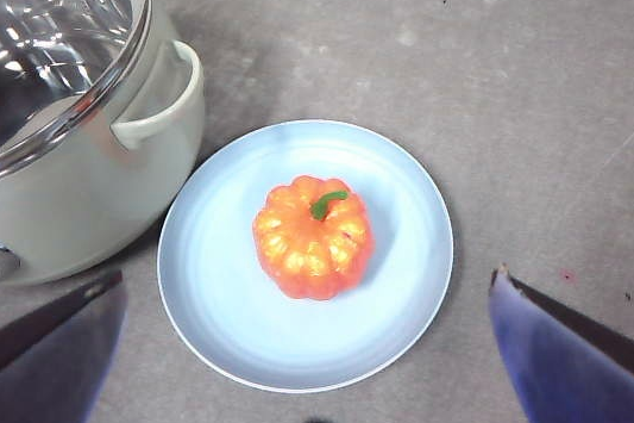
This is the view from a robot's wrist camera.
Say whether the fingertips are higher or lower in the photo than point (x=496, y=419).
Higher.
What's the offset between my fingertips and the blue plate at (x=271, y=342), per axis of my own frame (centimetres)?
2.4 cm to the left, 15.1 cm down, 17.1 cm forward.
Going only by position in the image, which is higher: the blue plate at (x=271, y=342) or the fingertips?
The fingertips.
